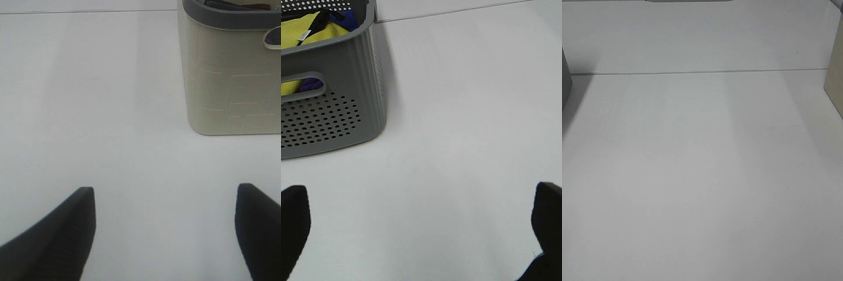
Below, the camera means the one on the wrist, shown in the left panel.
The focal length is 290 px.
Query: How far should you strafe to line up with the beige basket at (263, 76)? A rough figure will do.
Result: right by 12 cm
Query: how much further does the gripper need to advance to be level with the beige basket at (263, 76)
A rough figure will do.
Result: about 25 cm
